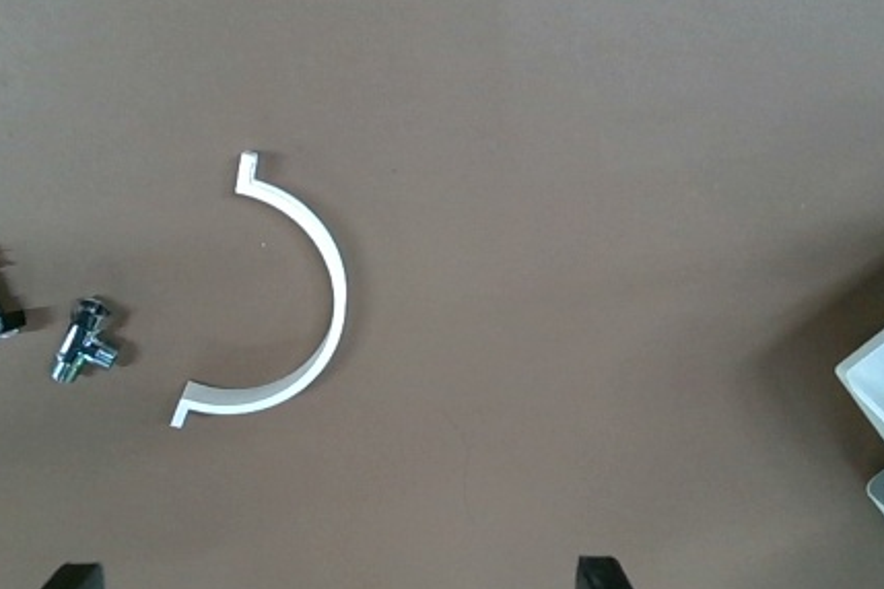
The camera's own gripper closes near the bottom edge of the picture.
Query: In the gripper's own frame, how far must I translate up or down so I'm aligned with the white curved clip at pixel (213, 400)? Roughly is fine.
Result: You'd move 0.06 m down.
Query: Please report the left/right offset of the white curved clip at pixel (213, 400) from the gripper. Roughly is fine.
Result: Maybe 0.11 m to the left.
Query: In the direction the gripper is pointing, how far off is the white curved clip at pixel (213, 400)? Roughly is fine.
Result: 0.38 m or so.
